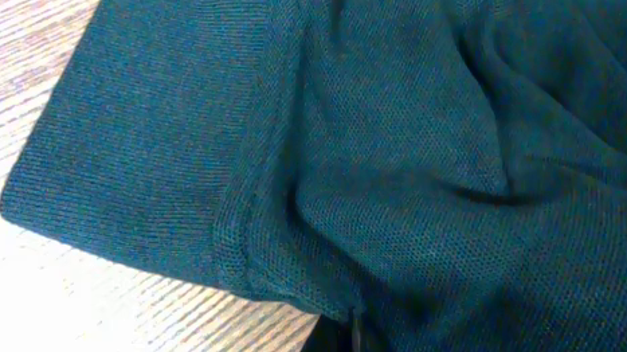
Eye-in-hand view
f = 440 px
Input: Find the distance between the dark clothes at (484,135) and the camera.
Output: 0.116 m from the camera.
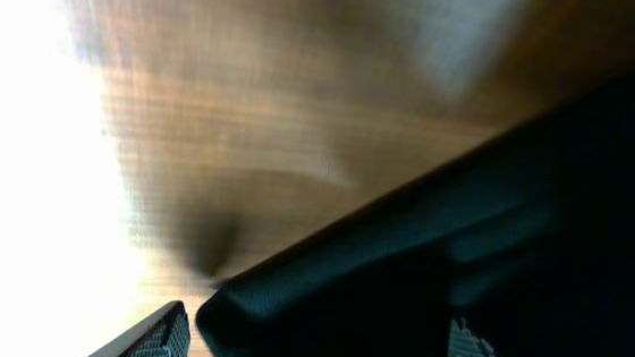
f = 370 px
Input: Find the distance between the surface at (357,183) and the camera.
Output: 0.076 m from the camera.
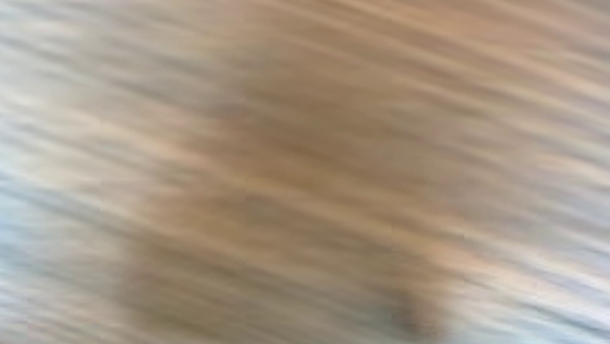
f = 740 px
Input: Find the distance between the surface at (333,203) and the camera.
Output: 0.105 m from the camera.
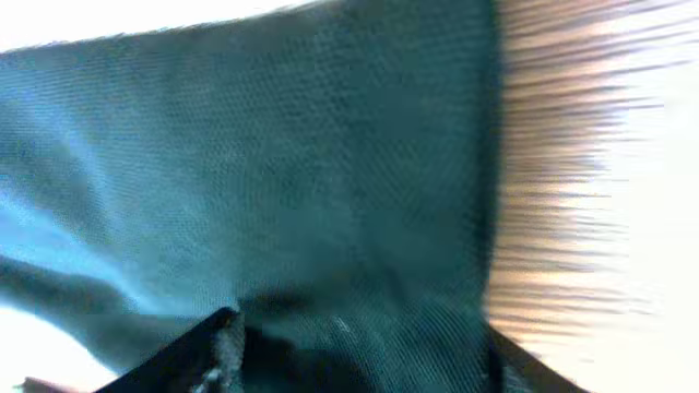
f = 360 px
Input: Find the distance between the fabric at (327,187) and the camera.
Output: 0.072 m from the camera.
